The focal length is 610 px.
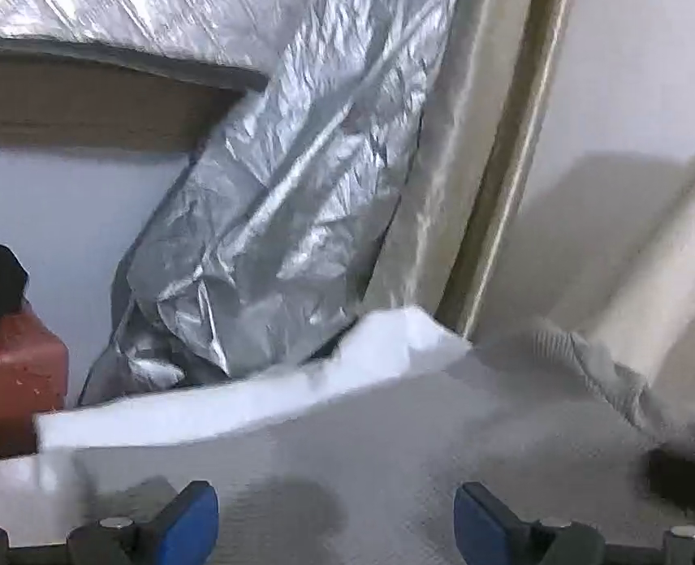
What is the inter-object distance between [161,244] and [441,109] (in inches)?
20.14

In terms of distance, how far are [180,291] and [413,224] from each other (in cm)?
41.8

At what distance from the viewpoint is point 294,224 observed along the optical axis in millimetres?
938

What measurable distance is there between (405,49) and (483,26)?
147 mm

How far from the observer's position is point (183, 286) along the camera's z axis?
34.53 inches

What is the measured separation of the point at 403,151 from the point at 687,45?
61.4cm

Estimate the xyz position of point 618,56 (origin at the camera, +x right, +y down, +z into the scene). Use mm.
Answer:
(534, -473, 1072)

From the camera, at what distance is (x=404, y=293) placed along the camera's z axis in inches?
42.64

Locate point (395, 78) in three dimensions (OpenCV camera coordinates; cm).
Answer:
(7.9, -34.0, 96.1)

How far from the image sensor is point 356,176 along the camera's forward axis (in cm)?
96.7

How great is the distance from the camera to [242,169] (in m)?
0.881

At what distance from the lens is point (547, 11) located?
104.1cm

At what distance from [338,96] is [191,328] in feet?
1.403

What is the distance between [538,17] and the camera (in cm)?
104.5

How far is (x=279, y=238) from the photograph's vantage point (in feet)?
3.062

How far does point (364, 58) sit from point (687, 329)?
641 mm

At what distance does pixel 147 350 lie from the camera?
2.979 feet

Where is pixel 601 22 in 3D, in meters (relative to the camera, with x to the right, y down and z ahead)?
(0.514, -0.556, 1.092)
